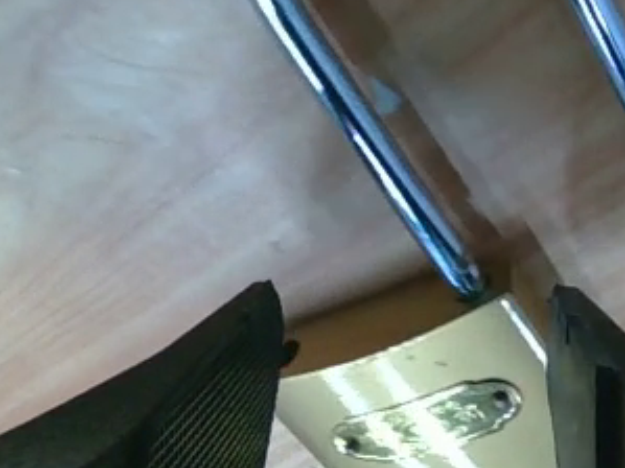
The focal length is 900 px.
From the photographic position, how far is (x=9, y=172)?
0.561 feet

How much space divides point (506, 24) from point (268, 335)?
5.9 centimetres

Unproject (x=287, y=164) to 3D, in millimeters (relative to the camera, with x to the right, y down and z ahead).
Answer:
(-4, -12, 157)

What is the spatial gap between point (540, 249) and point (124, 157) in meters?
0.075

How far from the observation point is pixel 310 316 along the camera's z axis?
17.9 centimetres

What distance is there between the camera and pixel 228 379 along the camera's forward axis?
113mm

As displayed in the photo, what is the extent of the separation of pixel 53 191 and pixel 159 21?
4.3 cm

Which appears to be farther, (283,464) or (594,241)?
(283,464)

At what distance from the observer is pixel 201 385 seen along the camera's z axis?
10.4cm

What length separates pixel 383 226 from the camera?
16.2 centimetres

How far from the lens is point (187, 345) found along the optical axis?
0.383 feet

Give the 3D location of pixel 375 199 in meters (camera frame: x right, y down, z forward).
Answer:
(0.011, -0.006, 0.158)

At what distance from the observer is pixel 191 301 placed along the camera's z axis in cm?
18.3

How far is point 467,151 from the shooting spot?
14.8cm

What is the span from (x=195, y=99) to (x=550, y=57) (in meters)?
0.059

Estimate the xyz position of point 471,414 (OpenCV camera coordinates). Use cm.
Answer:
(3.0, 3.4, 16.6)

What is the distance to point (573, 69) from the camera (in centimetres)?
13.5

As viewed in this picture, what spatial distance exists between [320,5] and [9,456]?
8.0 cm

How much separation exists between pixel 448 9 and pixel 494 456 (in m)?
0.088
